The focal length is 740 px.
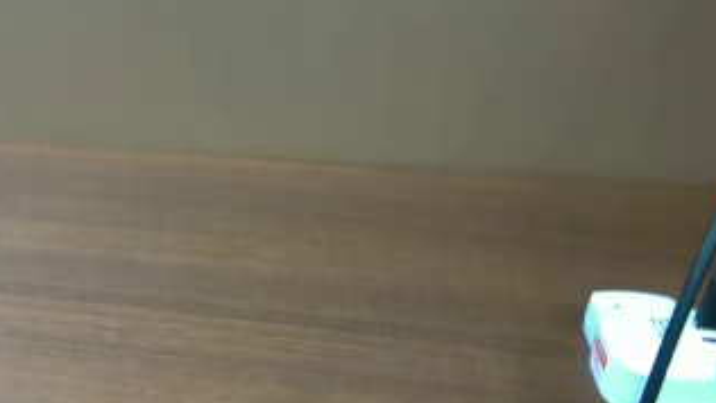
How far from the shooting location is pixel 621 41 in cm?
59.5

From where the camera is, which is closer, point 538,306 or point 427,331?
point 427,331

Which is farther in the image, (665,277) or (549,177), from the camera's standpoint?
(549,177)

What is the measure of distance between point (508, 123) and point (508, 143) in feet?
0.06

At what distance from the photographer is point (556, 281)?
49.6 centimetres

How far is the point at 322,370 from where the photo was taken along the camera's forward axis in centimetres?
39.7

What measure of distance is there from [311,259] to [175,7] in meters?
0.25

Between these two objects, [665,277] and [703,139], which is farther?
[703,139]

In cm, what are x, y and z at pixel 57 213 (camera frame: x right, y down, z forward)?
(-22.6, 1.0, 53.0)

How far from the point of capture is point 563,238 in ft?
1.79

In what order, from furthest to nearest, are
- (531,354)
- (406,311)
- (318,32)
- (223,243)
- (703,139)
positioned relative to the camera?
(703,139), (318,32), (223,243), (406,311), (531,354)

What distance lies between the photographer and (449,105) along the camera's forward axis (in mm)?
622

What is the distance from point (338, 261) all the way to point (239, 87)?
202mm

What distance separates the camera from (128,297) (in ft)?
1.45

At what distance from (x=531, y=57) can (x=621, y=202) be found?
13.4 cm

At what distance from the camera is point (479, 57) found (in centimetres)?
60.3

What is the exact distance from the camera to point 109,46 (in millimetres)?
602

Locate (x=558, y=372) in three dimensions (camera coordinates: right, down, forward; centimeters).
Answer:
(10.5, 9.1, 41.2)

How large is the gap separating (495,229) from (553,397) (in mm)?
178

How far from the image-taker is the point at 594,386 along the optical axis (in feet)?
1.33

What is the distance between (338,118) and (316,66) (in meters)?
0.05

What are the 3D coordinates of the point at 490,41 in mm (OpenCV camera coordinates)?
(103, -127, 597)

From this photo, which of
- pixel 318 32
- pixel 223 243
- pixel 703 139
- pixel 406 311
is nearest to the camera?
pixel 406 311
